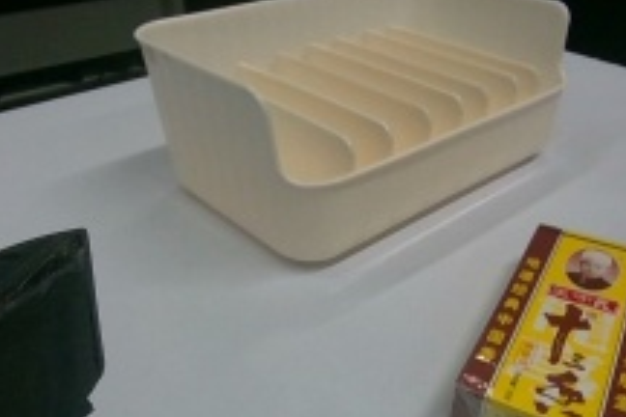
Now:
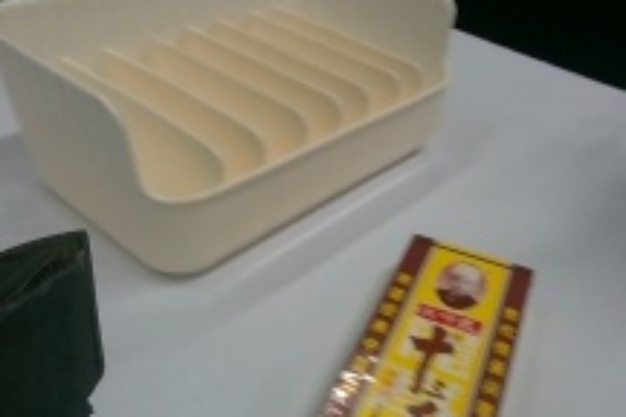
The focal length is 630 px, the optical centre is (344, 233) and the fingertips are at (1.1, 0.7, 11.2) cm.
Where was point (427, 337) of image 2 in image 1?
[561, 314]
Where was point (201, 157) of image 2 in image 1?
[334, 147]
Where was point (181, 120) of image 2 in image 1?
[312, 119]
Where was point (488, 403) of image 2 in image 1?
out of view
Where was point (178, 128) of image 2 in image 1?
[312, 122]
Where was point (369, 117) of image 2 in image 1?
[490, 115]
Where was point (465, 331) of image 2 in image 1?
[600, 310]
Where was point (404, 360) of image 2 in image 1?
[539, 334]
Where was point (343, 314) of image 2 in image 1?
[474, 298]
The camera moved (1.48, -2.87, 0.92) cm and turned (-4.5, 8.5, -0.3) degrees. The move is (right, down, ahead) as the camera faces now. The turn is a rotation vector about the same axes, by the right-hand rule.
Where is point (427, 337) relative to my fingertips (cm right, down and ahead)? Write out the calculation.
Match in image 1: (561, 314)
Lens distortion: small
With the camera's turn undone = (561, 314) rotated by (4.5, -8.5, 0.3) degrees = (459, 263)
Parallax in y = 263 − 337 = -74 px
Pixels from centre = 263 − 233 = 30 px
Depth = (focal length × move down − pixels from centre × move ahead) / parallax = (630 × (-2.87) − 30 × 0.92) / (-74) = (-1808.1 − 27.6) / (-74) = -1835.7 / (-74) = 24.8 cm
Right of the camera = (x − centre x) × depth / focal length = (427 − 344) × 24.8 / 630 = 3.3 cm
Down from the camera = (y − centre y) × depth / focal length = (337 − 233) × 24.8 / 630 = 4.1 cm
From the fingertips = (right, down, depth) − fingertips = (3.3, 4.1, 24.8) − (1.1, 0.7, 11.2) = (2.2, 3.4, 13.6) cm
If I closed now, would that point be between the fingertips? no
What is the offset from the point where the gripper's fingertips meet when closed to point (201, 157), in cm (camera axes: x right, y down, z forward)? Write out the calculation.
Match in image 1: (334, 147)
Lens distortion: small
With the camera's turn undone = (334, 147) rotated by (4.5, -8.5, 0.3) degrees = (239, 94)
Parallax in y = 94 − 157 = -63 px
Pixels from centre = 94 − 233 = -139 px
Depth = (focal length × move down − pixels from centre × move ahead) / parallax = (630 × (-2.87) − (-139) × 0.92) / (-63) = (-1808.1 − (-127.88)) / (-63) = -1680.22 / (-63) = 26.7 cm
Right of the camera = (x − centre x) × depth / focal length = (201 − 344) × 26.7 / 630 = -6.1 cm
Down from the camera = (y − centre y) × depth / focal length = (157 − 233) × 26.7 / 630 = -3.2 cm
From the fingertips = (right, down, depth) − fingertips = (-6.1, -3.2, 26.7) − (1.1, 0.7, 11.2) = (-7.2, -3.9, 15.5) cm
If I closed now, would that point be between the fingertips? no
